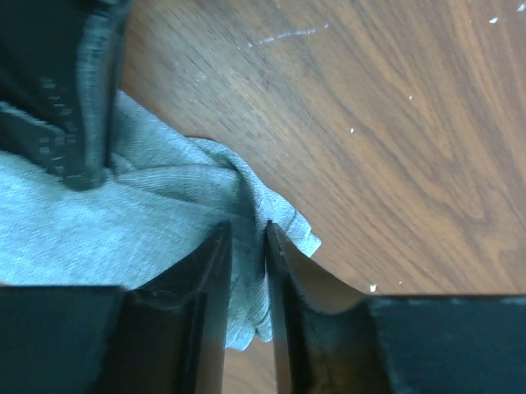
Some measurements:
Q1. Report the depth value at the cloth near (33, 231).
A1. about 5.0 in

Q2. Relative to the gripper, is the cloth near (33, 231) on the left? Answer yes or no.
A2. yes

